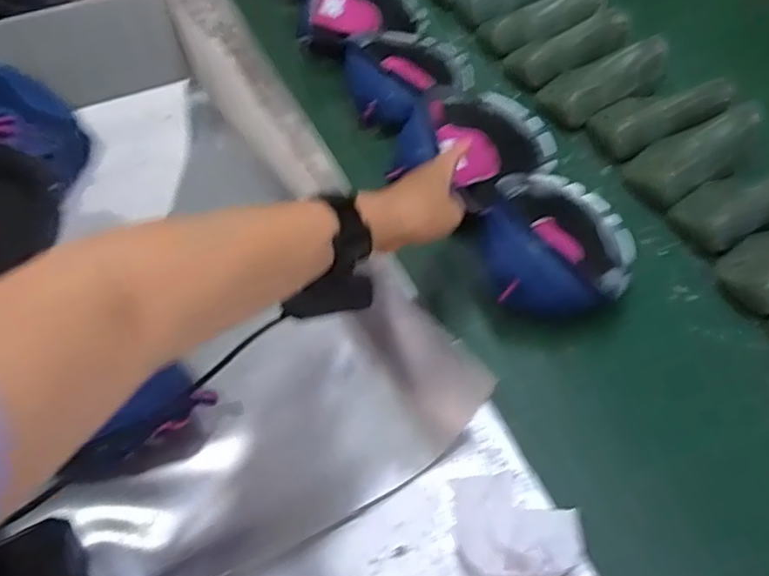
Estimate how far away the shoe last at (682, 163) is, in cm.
73.5
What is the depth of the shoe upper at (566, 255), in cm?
64.0
